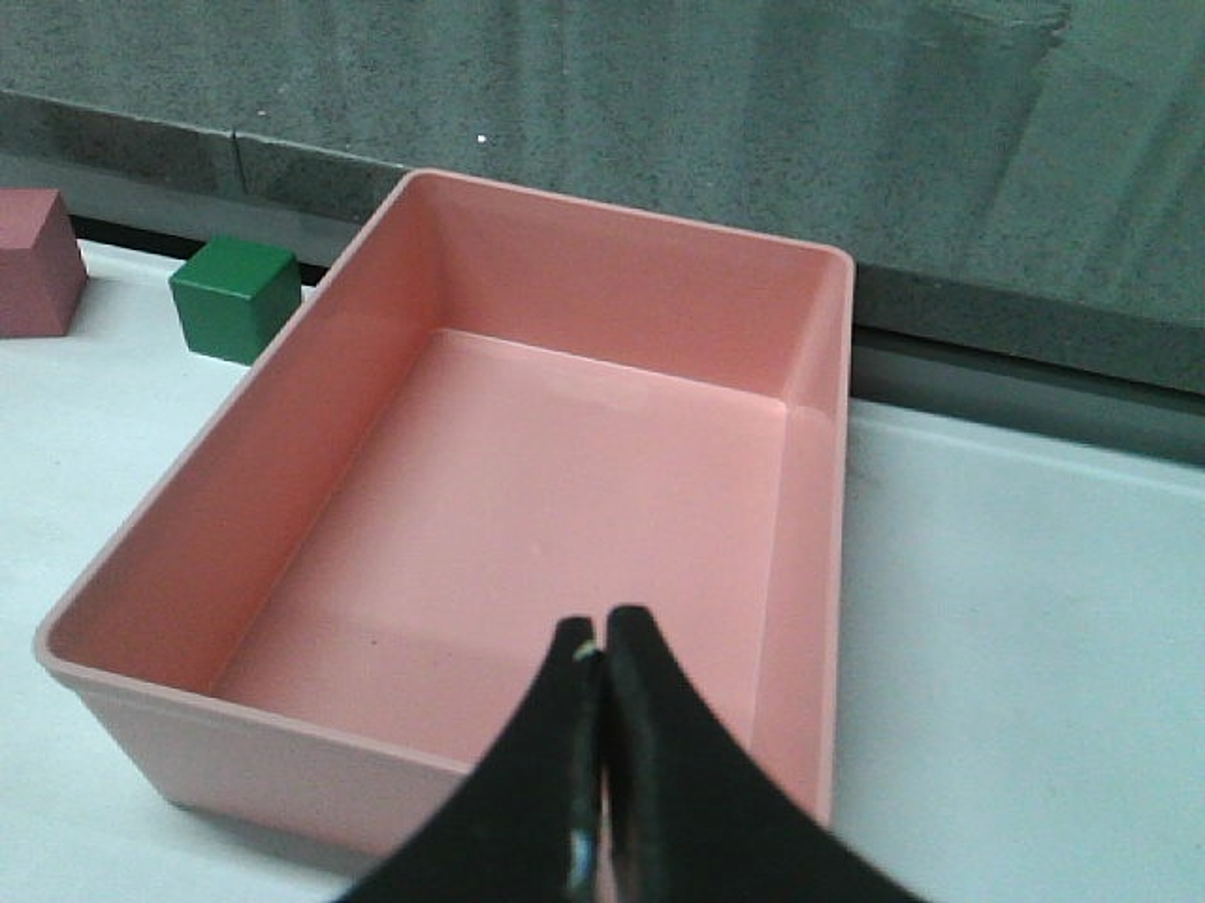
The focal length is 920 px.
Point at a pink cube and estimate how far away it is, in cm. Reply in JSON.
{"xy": [44, 273], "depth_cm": 50.6}
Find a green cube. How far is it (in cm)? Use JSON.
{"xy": [236, 292], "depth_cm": 49.6}
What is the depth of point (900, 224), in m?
0.52
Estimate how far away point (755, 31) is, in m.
0.73
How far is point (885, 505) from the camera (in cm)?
49.7
